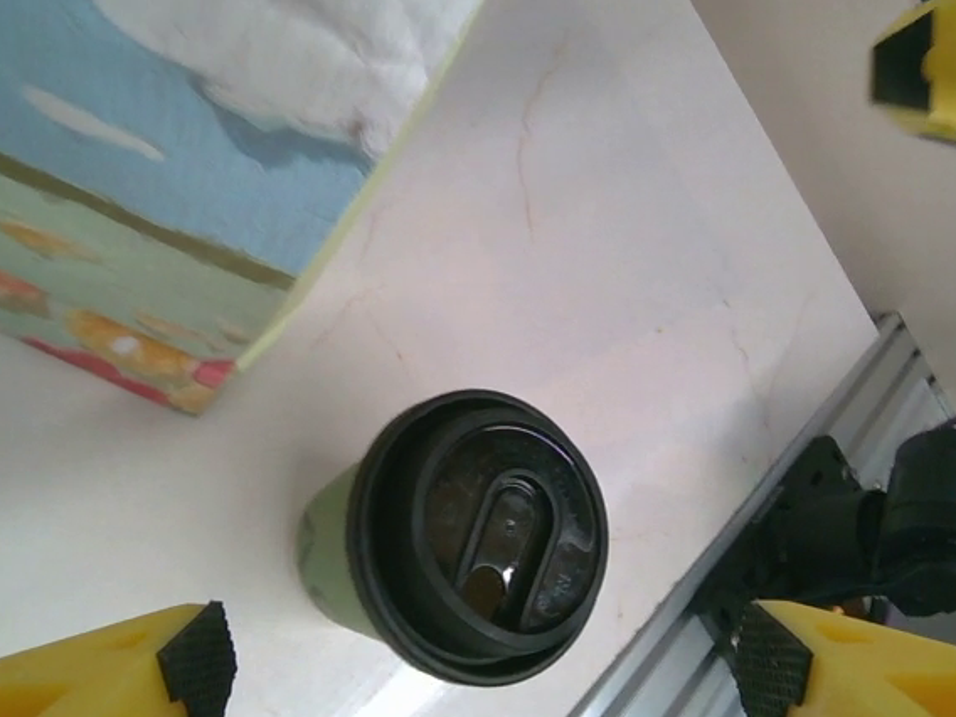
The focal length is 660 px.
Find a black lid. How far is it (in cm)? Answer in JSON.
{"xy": [478, 532], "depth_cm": 18.7}
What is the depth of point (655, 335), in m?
0.433
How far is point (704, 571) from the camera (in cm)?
40.0
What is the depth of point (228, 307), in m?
0.174
